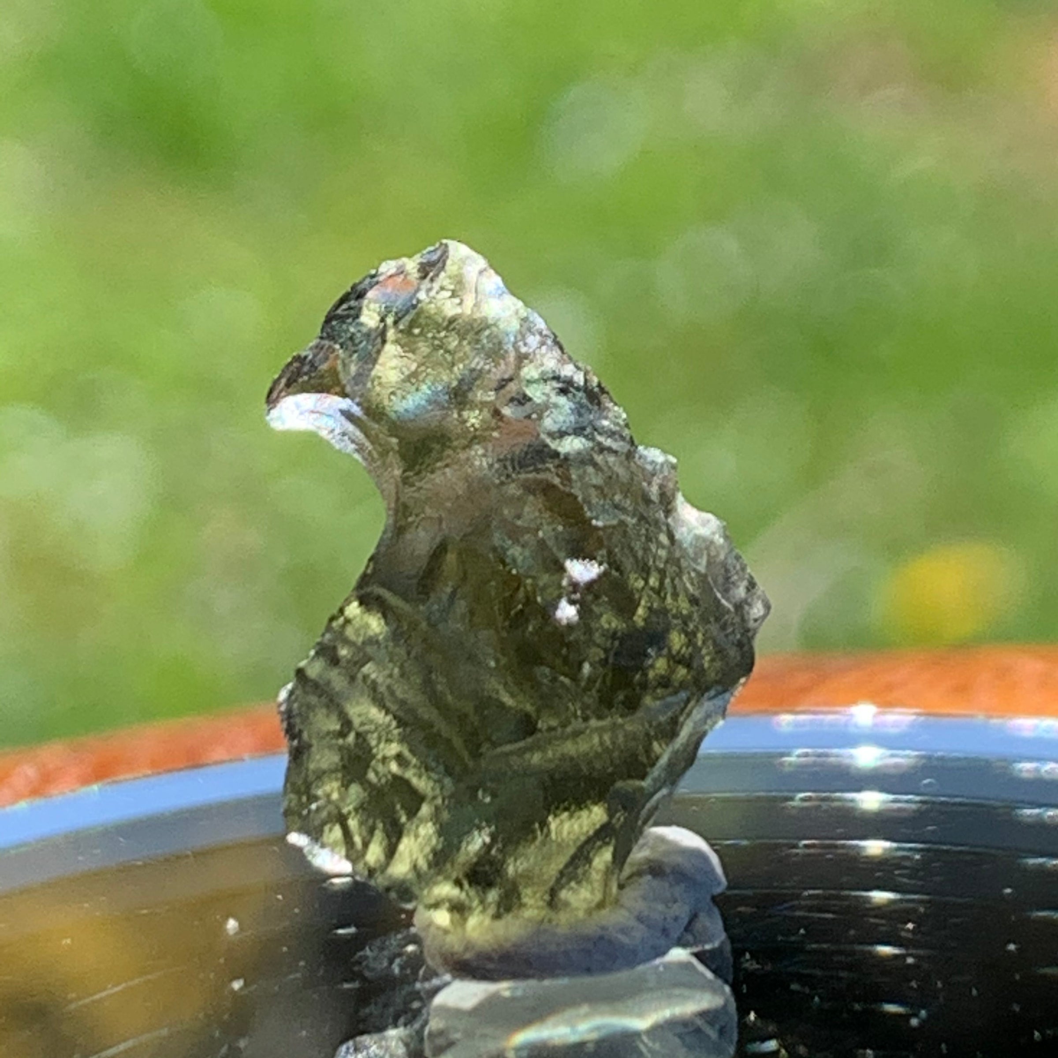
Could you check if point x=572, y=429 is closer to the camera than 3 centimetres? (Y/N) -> N
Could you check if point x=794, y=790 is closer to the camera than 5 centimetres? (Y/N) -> N
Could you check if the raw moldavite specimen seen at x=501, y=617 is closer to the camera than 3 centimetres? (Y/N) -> N
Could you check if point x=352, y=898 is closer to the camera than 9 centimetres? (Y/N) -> Y
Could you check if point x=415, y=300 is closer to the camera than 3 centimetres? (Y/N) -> N
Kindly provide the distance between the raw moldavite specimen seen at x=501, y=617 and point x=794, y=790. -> 1.6 centimetres
